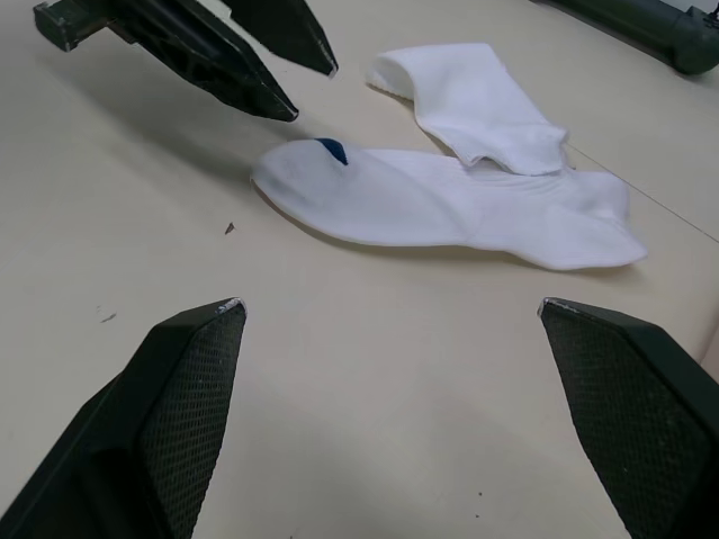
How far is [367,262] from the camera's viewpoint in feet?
0.664

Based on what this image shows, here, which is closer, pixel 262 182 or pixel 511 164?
pixel 262 182

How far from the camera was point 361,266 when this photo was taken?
0.657 feet

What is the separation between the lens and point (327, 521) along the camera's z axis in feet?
0.400

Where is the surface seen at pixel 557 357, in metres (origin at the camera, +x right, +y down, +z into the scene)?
(0.044, 0.019, 0.097)

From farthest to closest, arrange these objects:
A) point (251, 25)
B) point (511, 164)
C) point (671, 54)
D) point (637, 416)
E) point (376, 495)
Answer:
point (671, 54), point (511, 164), point (251, 25), point (376, 495), point (637, 416)

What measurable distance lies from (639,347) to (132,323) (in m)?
0.157

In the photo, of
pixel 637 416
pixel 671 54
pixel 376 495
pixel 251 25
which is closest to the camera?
pixel 637 416

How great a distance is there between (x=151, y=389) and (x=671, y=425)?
0.243 ft

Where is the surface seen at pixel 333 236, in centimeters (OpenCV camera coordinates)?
(-1.2, -1.5, 20.6)

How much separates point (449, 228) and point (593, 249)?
3.25 inches

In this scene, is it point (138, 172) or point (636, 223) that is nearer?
point (138, 172)

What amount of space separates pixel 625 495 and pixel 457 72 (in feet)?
0.940

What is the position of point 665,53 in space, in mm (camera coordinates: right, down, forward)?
(318, -225, 449)

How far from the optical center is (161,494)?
2.39 inches

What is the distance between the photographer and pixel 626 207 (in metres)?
0.270

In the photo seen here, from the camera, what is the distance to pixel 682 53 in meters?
0.431

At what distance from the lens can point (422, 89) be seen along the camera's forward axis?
283 millimetres

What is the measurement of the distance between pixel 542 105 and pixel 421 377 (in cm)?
25.6

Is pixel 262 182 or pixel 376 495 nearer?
pixel 376 495

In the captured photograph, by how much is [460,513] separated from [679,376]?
9.6 centimetres

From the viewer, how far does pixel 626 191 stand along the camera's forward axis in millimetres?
274

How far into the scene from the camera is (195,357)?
0.073m
